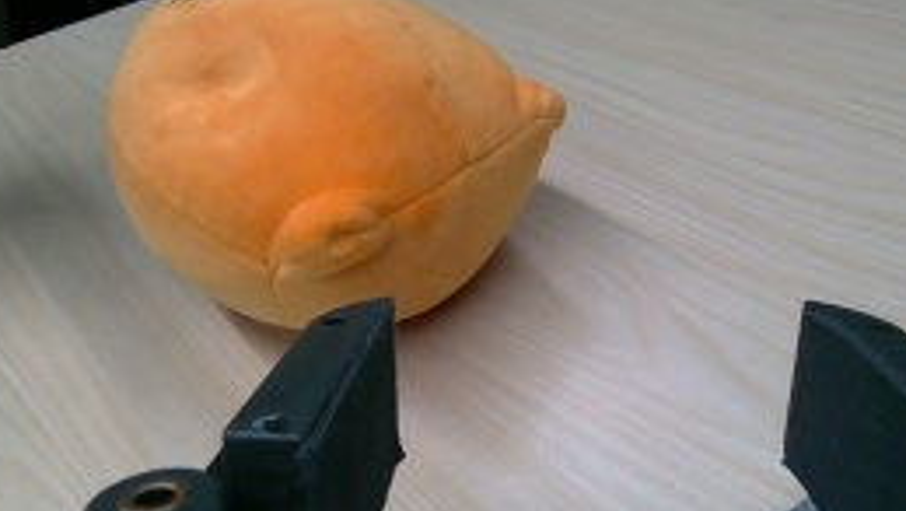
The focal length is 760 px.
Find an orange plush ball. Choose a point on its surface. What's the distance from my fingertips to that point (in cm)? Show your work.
Where the fingertips would meet: at (580, 341), depth ~ 11.2 cm
Orange plush ball: at (334, 131), depth ~ 20.7 cm
Forward = object depth - fingertip depth = 20.7 - 11.2 = 9.5 cm
Right of the fingertips ~ -5.9 cm
Down from the fingertips ~ -5.2 cm
Total distance = sqrt(forward**2 + right**2 + down**2) = sqrt(9.5**2 + (-5.9)**2 + (-5.2)**2) = 12.3 cm
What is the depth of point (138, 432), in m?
0.240
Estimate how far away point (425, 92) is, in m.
0.215
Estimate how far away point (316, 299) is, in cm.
21.7
